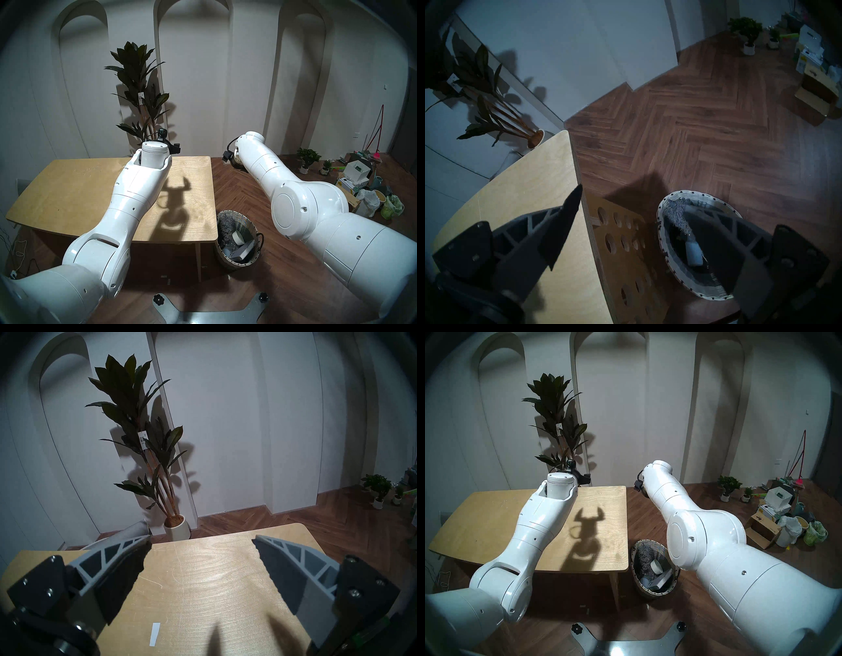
**Question:** Do you think point (x=760, y=95) or point (x=486, y=69) is closer to the camera? Reply in plain English.
**Answer:** Measured from the camera, the closer of point (x=760, y=95) and point (x=486, y=69) is point (x=486, y=69).

**Question:** Do you think point (x=752, y=160) or point (x=729, y=96) is closer to the camera? Reply in plain English.
**Answer:** Measured from the camera, the closer of point (x=752, y=160) and point (x=729, y=96) is point (x=752, y=160).

**Question:** Do you think point (x=548, y=35) or point (x=691, y=10) is closer to the camera? Reply in plain English.
**Answer:** Measured from the camera, the closer of point (x=548, y=35) and point (x=691, y=10) is point (x=548, y=35).

